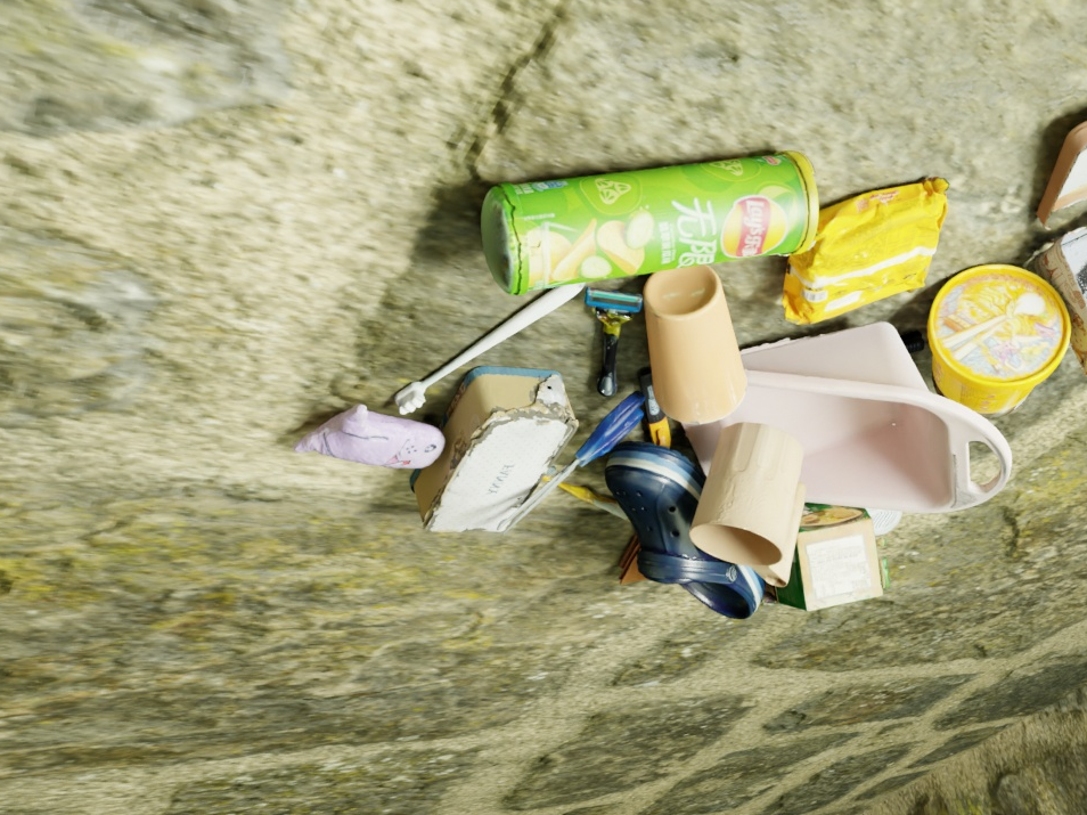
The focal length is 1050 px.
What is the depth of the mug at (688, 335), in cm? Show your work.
Endpoints: (672, 269), (711, 422)
Real size ≈ 12.4 cm
Apparent size = √((711 − 672)² + (422 − 269)²) = 158 px
Distance = focal length × real size ÷ apparent size = 1050 × 12.4 ÷ 158 = 82.4 cm
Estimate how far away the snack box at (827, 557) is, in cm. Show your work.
Endpoints: (769, 591), (883, 591)
Real size ≈ 11.3 cm
Apparent size = 883 − 769 = 114 px
Distance = focal length × real size ÷ apparent size = 1050 × 11.3 ÷ 114 = 104.1 cm
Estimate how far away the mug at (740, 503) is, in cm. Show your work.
Endpoints: (778, 428), (736, 564)
Real size ≈ 12.7 cm
Apparent size = √((778 − 736)² + (564 − 428)²) = 142 px
Distance = focal length × real size ÷ apparent size = 1050 × 12.7 ÷ 142 = 93.9 cm
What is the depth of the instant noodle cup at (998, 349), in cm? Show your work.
Endpoints: (996, 264), (996, 414)
Real size ≈ 13.7 cm
Apparent size = 414 − 264 = 150 px
Distance = focal length × real size ÷ apparent size = 1050 × 13.7 ÷ 150 = 95.9 cm
